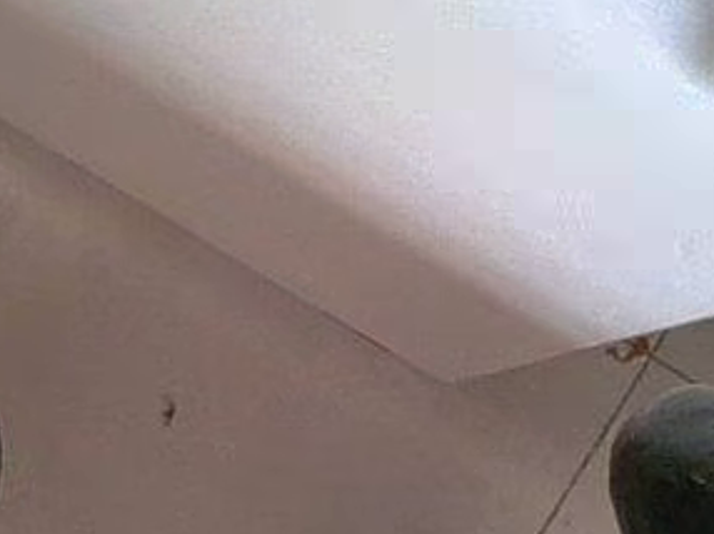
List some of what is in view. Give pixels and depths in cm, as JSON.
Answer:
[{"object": "white cabinet panel", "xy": [438, 38], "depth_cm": 20.1}]

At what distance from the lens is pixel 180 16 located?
271 mm

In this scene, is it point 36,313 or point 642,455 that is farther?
point 36,313

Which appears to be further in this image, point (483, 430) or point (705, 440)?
point (483, 430)

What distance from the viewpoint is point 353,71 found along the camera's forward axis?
241 mm

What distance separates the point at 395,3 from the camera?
7.71 inches

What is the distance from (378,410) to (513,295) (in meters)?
0.328

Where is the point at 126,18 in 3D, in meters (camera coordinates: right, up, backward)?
(-0.067, 0.071, -0.301)

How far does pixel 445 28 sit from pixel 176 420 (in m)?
0.499

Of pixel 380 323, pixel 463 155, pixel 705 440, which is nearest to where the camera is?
pixel 705 440

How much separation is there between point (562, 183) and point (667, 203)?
26 mm

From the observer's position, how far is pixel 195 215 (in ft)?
1.941

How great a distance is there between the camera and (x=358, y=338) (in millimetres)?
667

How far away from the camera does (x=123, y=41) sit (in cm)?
32.7

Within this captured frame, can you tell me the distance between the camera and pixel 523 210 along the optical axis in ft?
0.887

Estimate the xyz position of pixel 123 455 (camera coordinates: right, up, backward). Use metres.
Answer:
(-0.152, -0.122, -0.648)

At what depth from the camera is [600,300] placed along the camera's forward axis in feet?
1.009
